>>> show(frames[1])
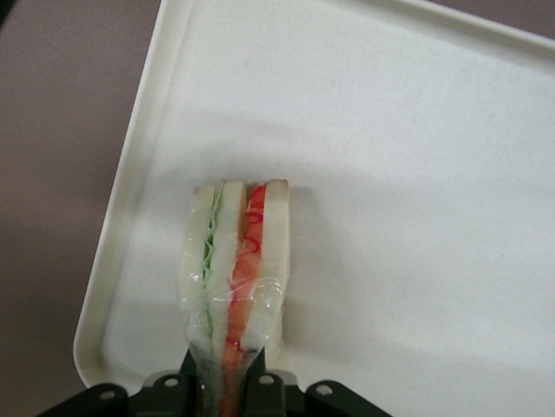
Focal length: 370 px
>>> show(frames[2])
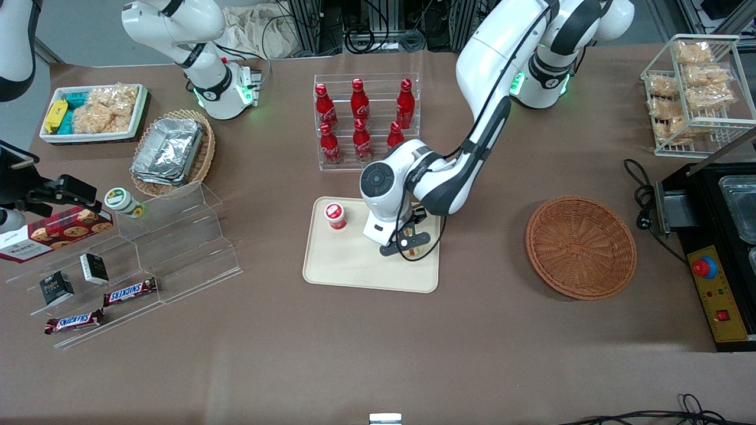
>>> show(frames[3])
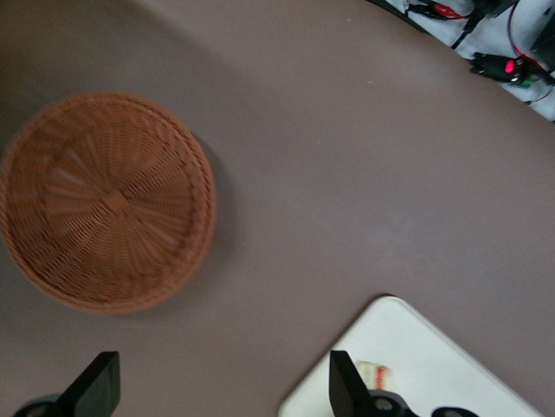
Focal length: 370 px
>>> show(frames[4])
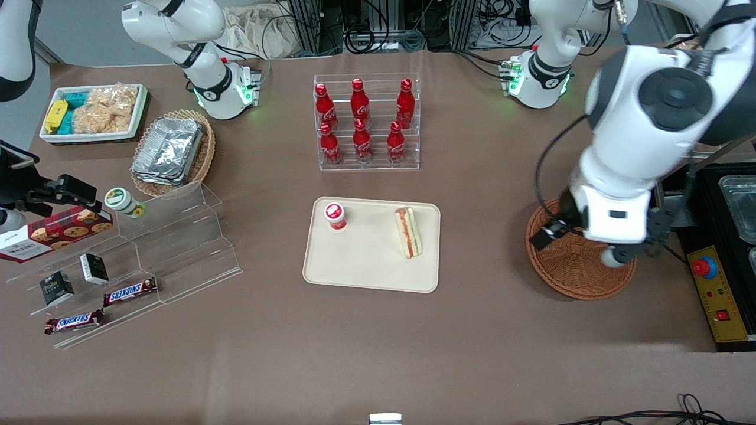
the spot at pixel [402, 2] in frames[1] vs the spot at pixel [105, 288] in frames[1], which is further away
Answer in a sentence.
Between the spot at pixel [105, 288] in frames[1] and the spot at pixel [402, 2] in frames[1], the one that lies farther from the camera is the spot at pixel [105, 288] in frames[1].
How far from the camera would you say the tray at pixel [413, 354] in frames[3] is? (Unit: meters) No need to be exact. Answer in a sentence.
Seen from the camera, the tray at pixel [413, 354] in frames[3] lies at a depth of 0.54 m.
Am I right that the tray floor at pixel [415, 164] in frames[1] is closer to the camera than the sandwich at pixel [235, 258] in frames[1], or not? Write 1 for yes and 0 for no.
0
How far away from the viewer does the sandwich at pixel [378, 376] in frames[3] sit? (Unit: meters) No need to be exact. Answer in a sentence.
Measured from the camera, the sandwich at pixel [378, 376] in frames[3] is 0.54 m away.
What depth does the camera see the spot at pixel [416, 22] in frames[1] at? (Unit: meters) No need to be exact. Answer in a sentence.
From the lens, the spot at pixel [416, 22] in frames[1] is about 0.17 m away.
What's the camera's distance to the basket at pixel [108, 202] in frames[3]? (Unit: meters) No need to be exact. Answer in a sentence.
The basket at pixel [108, 202] in frames[3] appears at a camera distance of 0.51 m.
